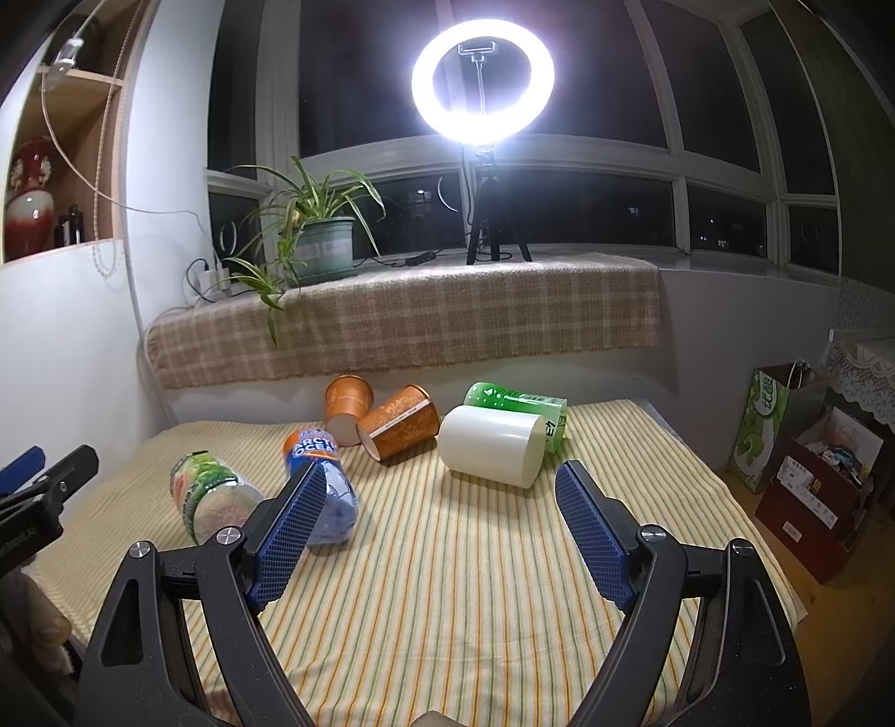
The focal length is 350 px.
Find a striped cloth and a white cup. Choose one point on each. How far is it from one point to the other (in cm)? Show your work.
Striped cloth: at (461, 602), depth: about 21.7 cm
White cup: at (495, 445), depth: about 31.7 cm
Gap across the image: about 11.0 cm
Depth gap = 31.7 - 21.7 = 10.0 cm
Straight-line distance = sqrt(gap across the image^2 + depth gap^2) = sqrt(11.0^2 + 10.0^2) = 14.9 cm
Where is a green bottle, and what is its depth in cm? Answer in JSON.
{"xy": [483, 395], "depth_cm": 41.1}
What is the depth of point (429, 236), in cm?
123.6
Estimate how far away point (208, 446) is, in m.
0.45
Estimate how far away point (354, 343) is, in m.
0.51
